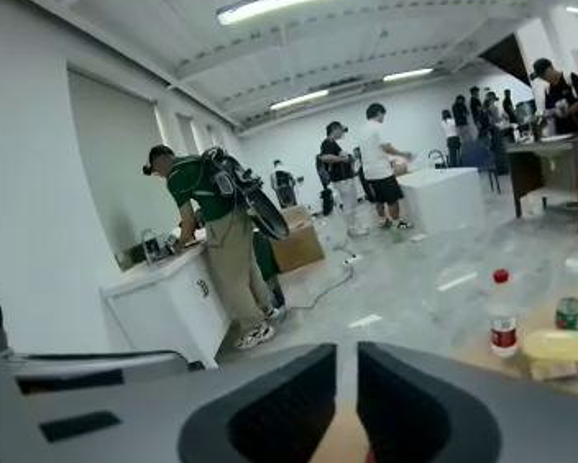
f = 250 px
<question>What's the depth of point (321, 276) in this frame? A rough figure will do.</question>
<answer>100 inches.</answer>
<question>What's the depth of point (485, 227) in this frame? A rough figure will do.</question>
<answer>79 inches.</answer>
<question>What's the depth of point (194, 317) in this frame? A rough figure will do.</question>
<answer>60 inches.</answer>
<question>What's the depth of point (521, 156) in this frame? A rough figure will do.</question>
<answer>65 inches.</answer>
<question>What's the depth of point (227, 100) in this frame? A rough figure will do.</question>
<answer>178 inches.</answer>
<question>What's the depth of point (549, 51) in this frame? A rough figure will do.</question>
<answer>83 inches.</answer>
